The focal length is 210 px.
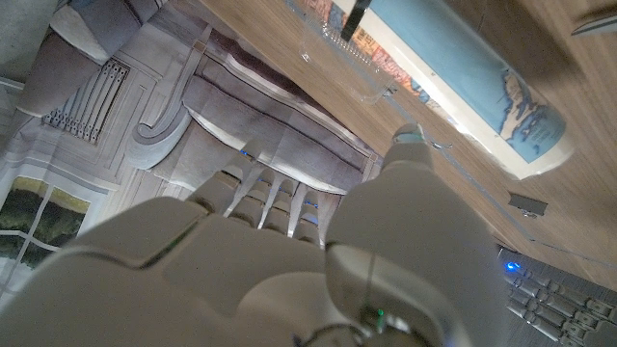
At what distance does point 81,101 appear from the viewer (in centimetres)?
49.6

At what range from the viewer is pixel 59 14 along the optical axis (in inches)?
17.53

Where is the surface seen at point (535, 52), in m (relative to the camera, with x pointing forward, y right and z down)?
(0.201, 0.211, -0.111)

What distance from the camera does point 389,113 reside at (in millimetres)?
461

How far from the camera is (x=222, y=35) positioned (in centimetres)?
57.1

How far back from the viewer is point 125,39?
0.500 metres

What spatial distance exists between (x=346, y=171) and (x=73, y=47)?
0.722 metres

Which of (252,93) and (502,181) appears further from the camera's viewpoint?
(252,93)

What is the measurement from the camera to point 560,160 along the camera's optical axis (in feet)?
0.625

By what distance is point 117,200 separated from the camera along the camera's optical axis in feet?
1.811

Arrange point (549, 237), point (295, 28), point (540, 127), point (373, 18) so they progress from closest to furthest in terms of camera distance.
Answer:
point (373, 18) → point (540, 127) → point (295, 28) → point (549, 237)

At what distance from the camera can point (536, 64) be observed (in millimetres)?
209

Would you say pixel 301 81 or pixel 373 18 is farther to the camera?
pixel 301 81

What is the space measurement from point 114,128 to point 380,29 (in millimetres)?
636

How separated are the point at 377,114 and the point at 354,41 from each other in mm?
338

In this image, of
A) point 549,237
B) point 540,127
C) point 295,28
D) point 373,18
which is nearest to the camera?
point 373,18

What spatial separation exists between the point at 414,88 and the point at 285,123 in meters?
0.484

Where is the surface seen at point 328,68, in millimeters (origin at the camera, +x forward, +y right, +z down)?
(431, 36, -208)

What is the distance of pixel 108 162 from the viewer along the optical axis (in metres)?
0.524

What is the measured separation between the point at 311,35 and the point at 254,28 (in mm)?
198

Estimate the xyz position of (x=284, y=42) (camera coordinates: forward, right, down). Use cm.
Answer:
(46.2, -5.5, -27.5)

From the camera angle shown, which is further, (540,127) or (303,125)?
(303,125)

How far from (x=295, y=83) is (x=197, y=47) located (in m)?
0.268
